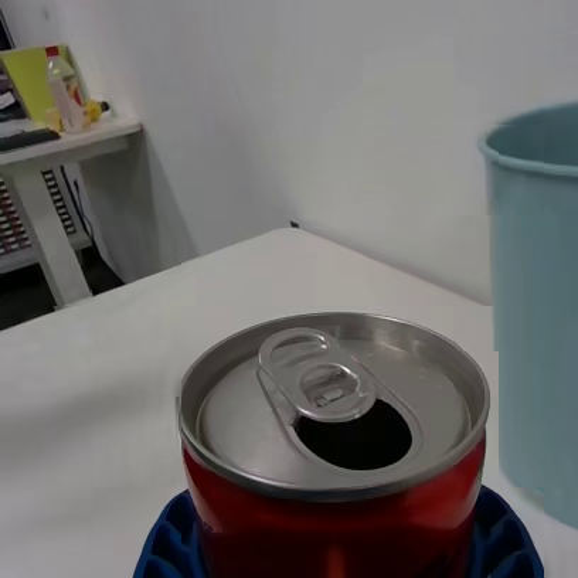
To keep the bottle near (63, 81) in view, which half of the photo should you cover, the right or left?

right

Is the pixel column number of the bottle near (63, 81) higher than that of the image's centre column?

no

